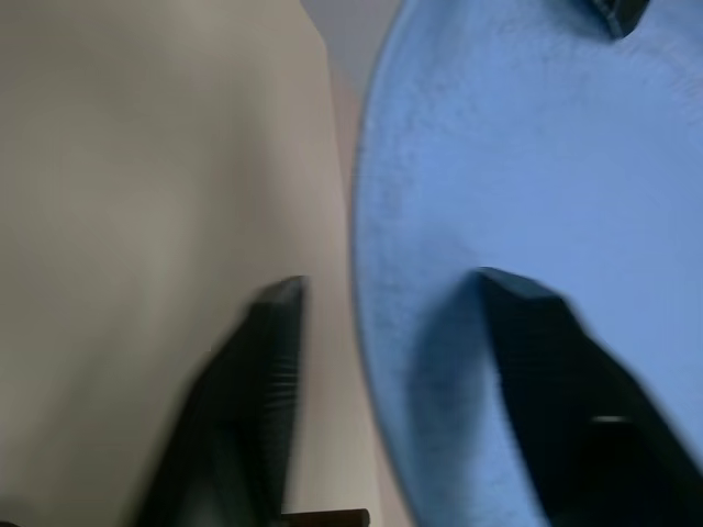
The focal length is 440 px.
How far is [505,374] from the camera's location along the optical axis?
0.08 meters

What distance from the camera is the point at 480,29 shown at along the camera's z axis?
11.4 cm

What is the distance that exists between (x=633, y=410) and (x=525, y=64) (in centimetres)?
9.9

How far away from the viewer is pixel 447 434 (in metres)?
0.09

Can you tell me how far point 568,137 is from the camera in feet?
0.42

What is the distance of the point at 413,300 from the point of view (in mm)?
95

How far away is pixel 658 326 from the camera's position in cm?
12.7

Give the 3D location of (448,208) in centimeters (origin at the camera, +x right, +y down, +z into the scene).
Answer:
(2.5, -1.3, 10.4)

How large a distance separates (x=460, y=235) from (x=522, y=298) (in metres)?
0.03

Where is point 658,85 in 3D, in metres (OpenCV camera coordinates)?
(0.106, -0.061, 0.145)

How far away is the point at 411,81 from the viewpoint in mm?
99

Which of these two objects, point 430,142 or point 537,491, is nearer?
point 537,491

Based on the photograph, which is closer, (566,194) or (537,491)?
(537,491)

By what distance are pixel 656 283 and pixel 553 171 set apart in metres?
0.05

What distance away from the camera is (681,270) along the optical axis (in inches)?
5.32

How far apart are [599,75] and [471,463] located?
0.12m

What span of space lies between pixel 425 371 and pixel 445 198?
41mm

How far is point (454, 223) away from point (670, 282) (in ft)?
0.27

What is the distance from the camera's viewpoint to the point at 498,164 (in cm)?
11.4

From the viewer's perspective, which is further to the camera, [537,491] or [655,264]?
[655,264]

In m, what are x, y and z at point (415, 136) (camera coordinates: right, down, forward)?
(0.016, -0.030, 0.101)
